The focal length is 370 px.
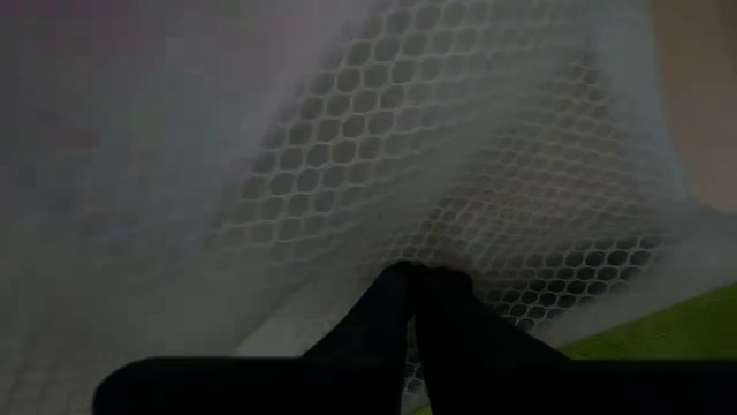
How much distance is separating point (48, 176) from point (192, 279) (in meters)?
0.046

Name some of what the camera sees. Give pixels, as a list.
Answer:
- mesh (428, 256)

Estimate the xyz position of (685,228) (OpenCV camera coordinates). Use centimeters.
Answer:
(8.4, 0.5, 9.8)

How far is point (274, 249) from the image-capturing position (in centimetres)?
10.1

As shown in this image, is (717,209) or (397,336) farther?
(717,209)

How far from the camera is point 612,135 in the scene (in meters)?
0.093

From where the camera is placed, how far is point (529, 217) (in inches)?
3.96

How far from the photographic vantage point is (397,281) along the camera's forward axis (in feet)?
0.281

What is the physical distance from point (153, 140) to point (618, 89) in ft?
0.393

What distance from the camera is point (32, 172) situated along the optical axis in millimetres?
98

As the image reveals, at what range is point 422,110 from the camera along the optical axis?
0.093 metres

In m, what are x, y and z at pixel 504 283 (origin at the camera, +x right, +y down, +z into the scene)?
(0.038, 0.021, 0.106)

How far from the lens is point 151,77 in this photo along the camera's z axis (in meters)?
0.098

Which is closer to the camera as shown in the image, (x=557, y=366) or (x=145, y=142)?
(x=557, y=366)

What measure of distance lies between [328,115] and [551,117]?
2.21 inches

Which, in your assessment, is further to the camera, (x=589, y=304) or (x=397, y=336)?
(x=589, y=304)

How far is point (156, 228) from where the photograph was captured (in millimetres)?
103

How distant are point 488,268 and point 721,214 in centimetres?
6.0
